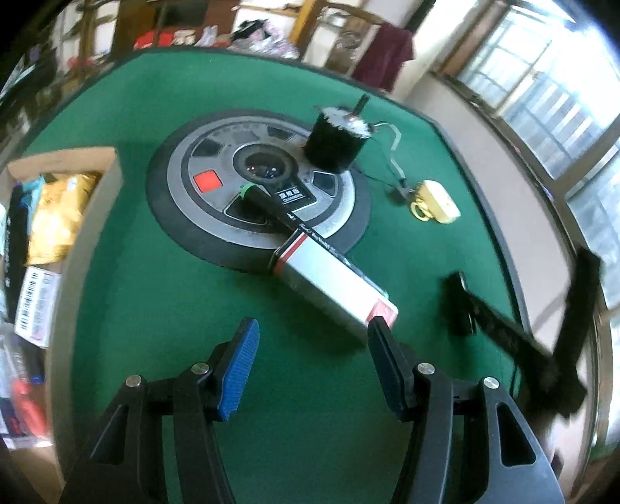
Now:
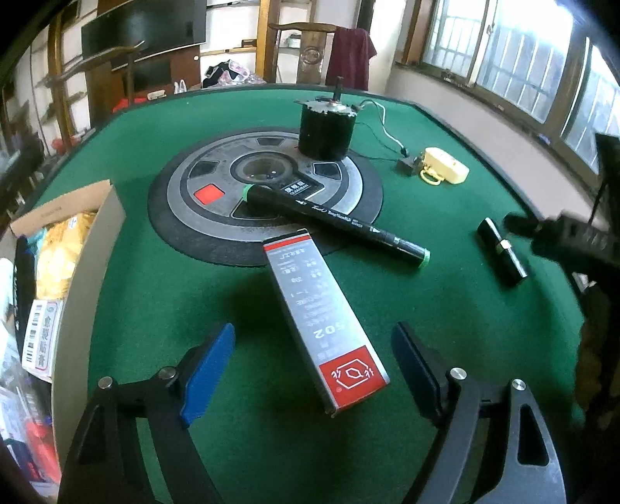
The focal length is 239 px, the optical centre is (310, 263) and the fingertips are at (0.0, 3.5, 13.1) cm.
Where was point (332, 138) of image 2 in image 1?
[339, 152]
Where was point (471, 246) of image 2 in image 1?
[434, 292]
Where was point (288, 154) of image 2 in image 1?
[292, 155]
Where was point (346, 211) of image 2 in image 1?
[329, 232]
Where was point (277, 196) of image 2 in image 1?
[270, 205]
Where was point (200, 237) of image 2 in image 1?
[192, 227]
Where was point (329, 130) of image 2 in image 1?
[338, 145]
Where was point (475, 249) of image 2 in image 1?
[438, 295]
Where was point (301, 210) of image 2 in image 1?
[288, 224]
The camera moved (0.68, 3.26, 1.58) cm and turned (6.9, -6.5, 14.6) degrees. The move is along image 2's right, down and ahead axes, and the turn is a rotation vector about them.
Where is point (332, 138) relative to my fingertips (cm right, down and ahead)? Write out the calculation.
Same point in image 1: (339, 152)
Lens distortion: too large to triangulate
Depth ≈ 20.9 cm
Right of the camera ≈ 2.1 cm
Down from the camera ≈ -12.1 cm
From the fingertips = (right, down, depth) − fingertips = (2.1, -12.1, 20.9) − (0.0, 3.5, 13.1) = (2.1, -15.6, 7.8) cm
Between the fingers? no
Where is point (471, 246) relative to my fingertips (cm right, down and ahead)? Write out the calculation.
Same point in image 1: (434, 292)
Lens distortion: significant, but it mostly cancels in the depth
Without the rotation = (434, 292) rotated by (-6.9, 6.5, -14.6) degrees = (480, 286)
Parallax in y = 286 − 246 = 40 px
Pixels from centre = 286 − 263 = 23 px
Depth = (focal length × move down − pixels from centre × move ahead) / parallax = (239 × 3.26 − 23 × 1.58) / 40 = (779.14 − 36.34) / 40 = 742.8 / 40 = 18.6 cm
Right of the camera ≈ 15.0 cm
Down from the camera ≈ -1.6 cm
From the fingertips = (right, down, depth) − fingertips = (15.0, -1.6, 18.6) − (0.0, 3.5, 13.1) = (15.0, -5.1, 5.5) cm
Between the fingers? no
